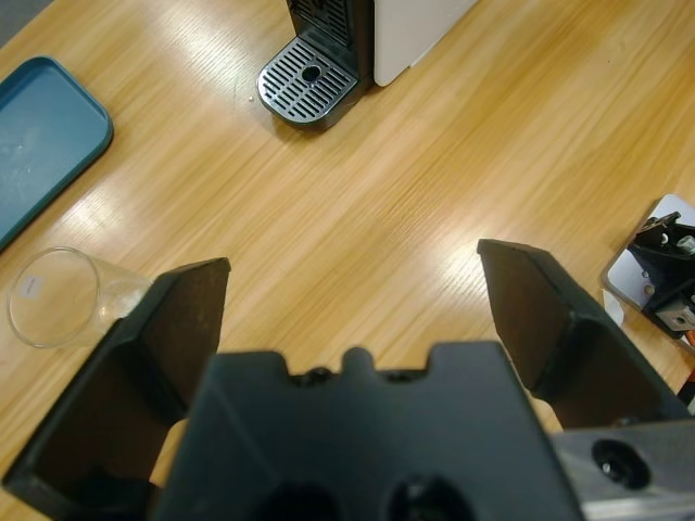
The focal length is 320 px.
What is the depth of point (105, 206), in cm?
32.0
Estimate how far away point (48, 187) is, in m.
0.32
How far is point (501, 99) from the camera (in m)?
0.32
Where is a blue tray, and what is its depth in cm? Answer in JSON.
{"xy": [38, 136], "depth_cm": 33.4}
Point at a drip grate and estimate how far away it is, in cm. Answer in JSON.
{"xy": [310, 89], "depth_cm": 30.6}
